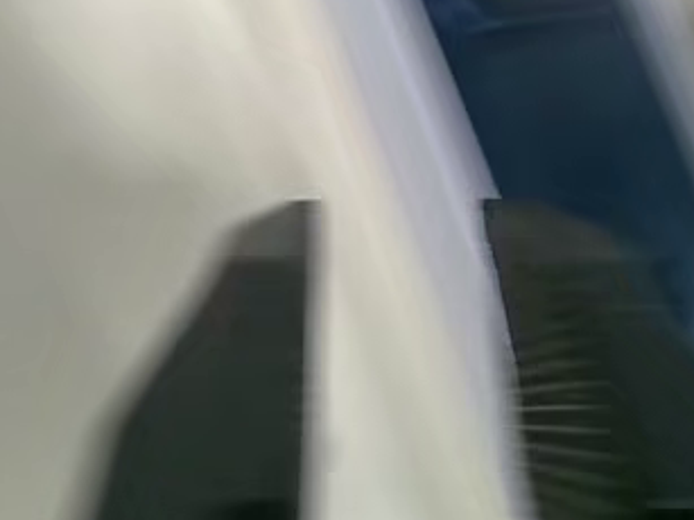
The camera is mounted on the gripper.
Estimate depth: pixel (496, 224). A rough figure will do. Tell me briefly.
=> Approximately 0.09 m.
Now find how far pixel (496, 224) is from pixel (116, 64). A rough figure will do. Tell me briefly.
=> approx 0.08 m
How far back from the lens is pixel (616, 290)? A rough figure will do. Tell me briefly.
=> 0.08 m or so.
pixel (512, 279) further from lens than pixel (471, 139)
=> No
